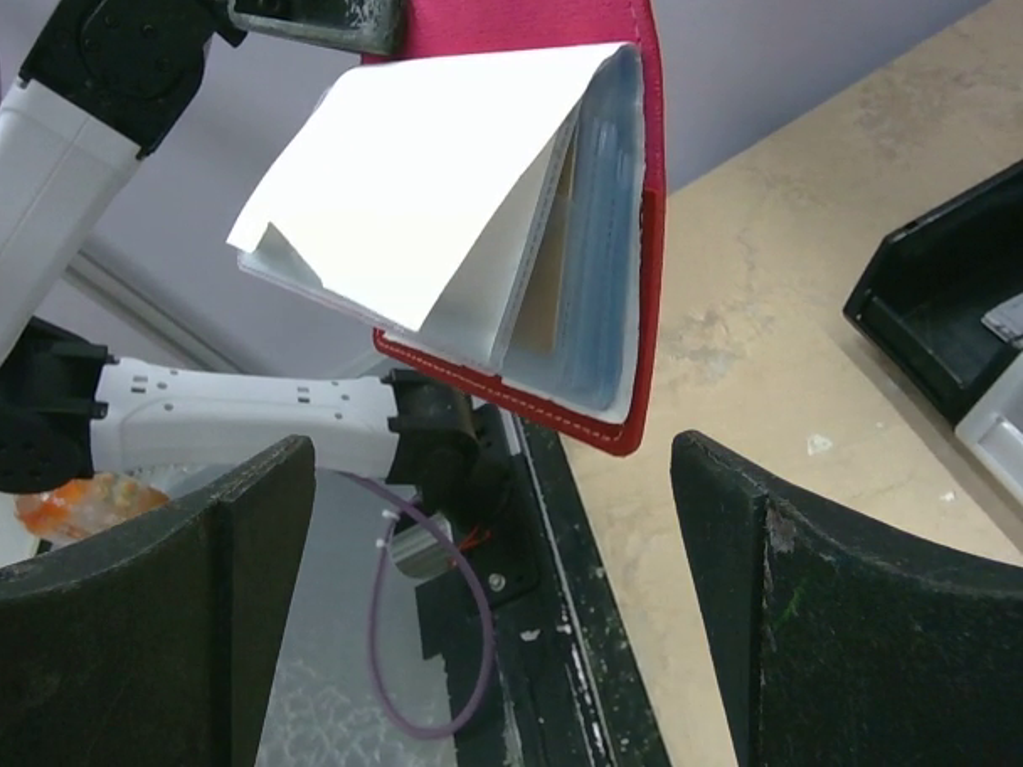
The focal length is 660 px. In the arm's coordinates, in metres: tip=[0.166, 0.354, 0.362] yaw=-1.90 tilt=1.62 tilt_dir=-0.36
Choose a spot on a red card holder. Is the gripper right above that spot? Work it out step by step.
Red card holder: pixel (471, 5)
Spot straight below the gripper: (490, 442)
Error right in the image ≈ 0.032 m, after correcting for the viewing angle (in raw pixels, the point is left of the landing spot)
Error up in the image ≈ 0.069 m
Image right, in the arm's axes = (cos(yaw), sin(yaw)) = (cos(-1.90), sin(-1.90)) = (-0.323, -0.946)
Image up, in the arm's axes = (-sin(yaw), cos(yaw)) = (0.946, -0.323)
Move = error right · image right + error up · image up = 0.032 · (-0.323, -0.946) + 0.069 · (0.946, -0.323) = (0.055, -0.053) m
Goal = tip + move = (0.166, 0.354) + (0.055, -0.053) = (0.221, 0.301) m
Length of the move = √(0.055² + (-0.053)²) = 0.076 m
Lined up (within 0.02 m)? 0.076 ≥ 0.02, so no
